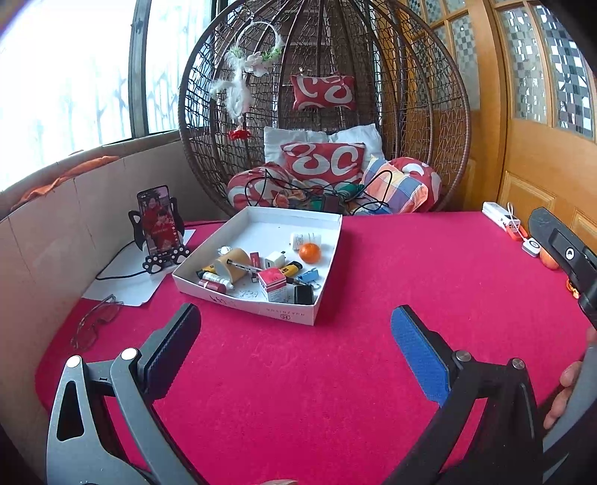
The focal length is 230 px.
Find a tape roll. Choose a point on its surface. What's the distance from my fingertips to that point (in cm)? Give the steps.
Where the fingertips would meet: pixel (294, 304), depth ≈ 13.1 cm
Tape roll: pixel (224, 270), depth ≈ 37.3 cm
Forward = object depth - fingertip depth = 37.3 - 13.1 = 24.2 cm
Right of the fingertips ≈ -11.8 cm
Down from the fingertips ≈ 0.9 cm
Distance = √(forward² + right² + down²) = √(24.2² + (-11.8)² + 0.9²) = 26.9 cm
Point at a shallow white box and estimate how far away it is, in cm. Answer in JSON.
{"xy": [258, 230], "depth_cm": 55.6}
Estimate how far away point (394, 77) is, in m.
0.841
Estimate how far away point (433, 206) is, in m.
0.600
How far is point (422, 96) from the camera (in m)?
0.759
